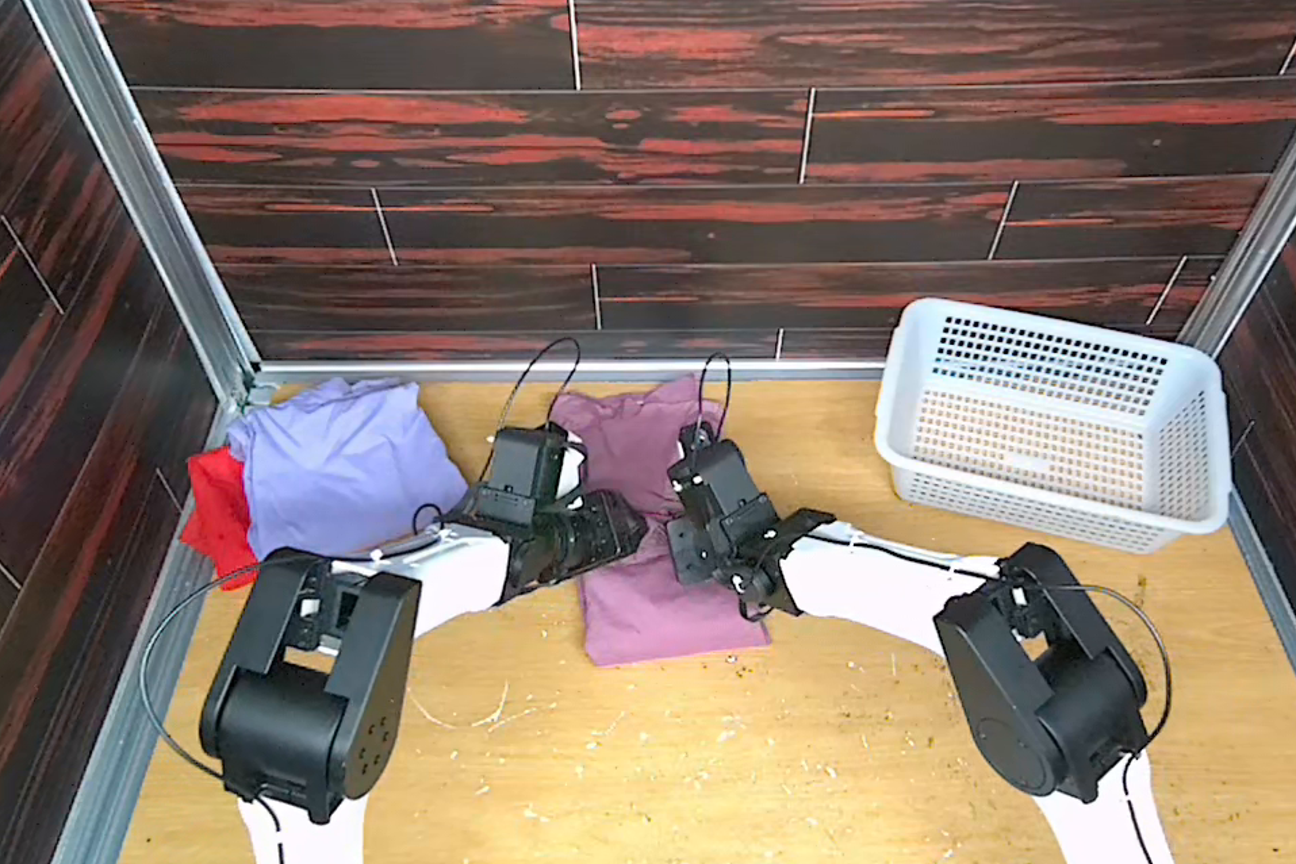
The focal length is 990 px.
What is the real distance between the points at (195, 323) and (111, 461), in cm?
23.0
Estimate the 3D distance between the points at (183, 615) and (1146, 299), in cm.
115.8
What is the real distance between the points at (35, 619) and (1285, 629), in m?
1.233
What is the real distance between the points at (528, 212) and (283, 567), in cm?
60.3
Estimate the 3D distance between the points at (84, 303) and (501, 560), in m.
0.534
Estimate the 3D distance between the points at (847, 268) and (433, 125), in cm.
47.6
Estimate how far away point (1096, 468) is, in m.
1.123
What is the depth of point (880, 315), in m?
1.153
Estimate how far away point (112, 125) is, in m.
0.959
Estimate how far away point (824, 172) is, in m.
1.033
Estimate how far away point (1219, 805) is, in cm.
89.3
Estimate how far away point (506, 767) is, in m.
0.916
